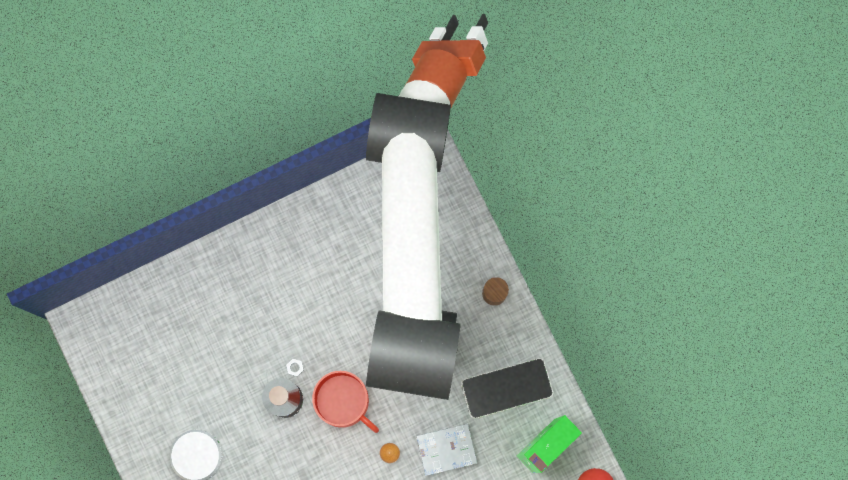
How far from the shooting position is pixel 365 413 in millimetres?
2601

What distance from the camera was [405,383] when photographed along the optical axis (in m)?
1.97

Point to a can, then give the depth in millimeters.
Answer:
(196, 455), 2558 millimeters

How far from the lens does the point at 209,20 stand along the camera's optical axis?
335.0 centimetres

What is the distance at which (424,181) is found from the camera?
6.994 feet

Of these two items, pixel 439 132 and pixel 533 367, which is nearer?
pixel 439 132

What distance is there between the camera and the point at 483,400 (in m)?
2.60

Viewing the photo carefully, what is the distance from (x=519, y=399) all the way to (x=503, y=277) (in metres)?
0.21

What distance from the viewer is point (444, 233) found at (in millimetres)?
2650

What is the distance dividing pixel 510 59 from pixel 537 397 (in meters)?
0.98

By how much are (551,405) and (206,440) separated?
1.882 feet

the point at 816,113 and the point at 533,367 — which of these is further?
the point at 816,113

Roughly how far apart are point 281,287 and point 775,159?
122.5 centimetres

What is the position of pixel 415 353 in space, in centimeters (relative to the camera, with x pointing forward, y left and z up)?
(195.8, 1.1, -14.2)

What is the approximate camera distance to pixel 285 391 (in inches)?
97.06

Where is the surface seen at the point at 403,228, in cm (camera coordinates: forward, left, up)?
(207.9, 2.7, 1.5)

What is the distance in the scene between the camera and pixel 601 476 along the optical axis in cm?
254.0

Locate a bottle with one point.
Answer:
(282, 398)

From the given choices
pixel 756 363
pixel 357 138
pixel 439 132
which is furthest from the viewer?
pixel 756 363
